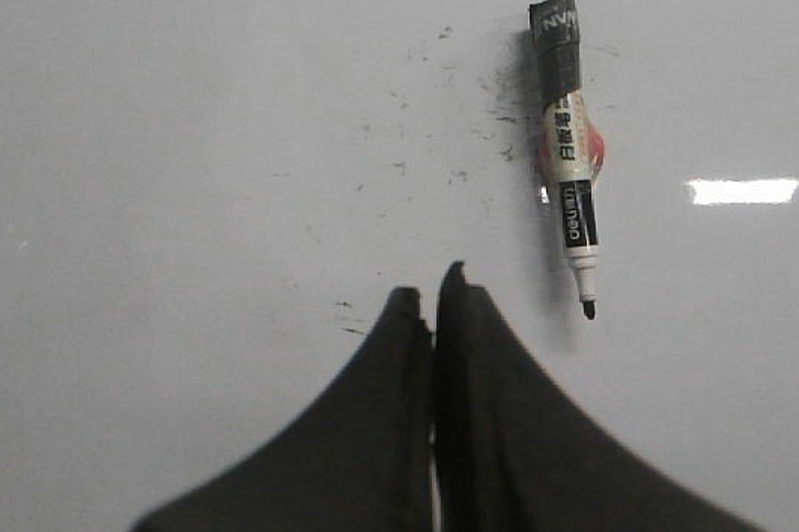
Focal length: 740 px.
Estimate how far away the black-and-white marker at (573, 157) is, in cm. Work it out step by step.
Physical span ≈ 2.9 cm
Opposite edges: (537, 160), (604, 156)
Span in the image = √((604 - 537)² + (160 - 156)²) = 67 px
Depth = focal length · physical span / span in the image = 740 · 2.9 / 67 = 32.0 cm
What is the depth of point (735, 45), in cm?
34.1
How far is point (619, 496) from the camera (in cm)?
6.5
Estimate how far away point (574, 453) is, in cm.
7.4
